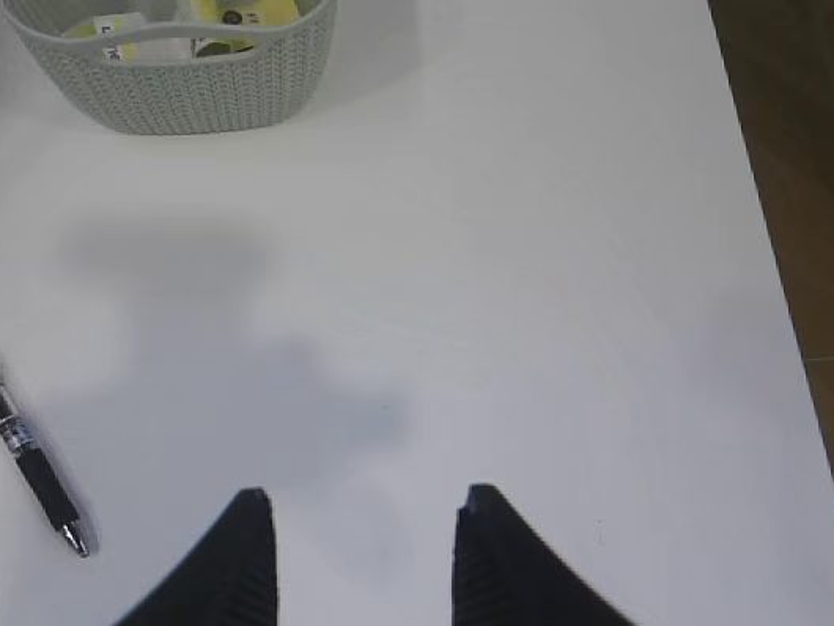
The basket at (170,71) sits 34.4cm from the camera.
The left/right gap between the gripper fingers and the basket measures 7.9cm left.
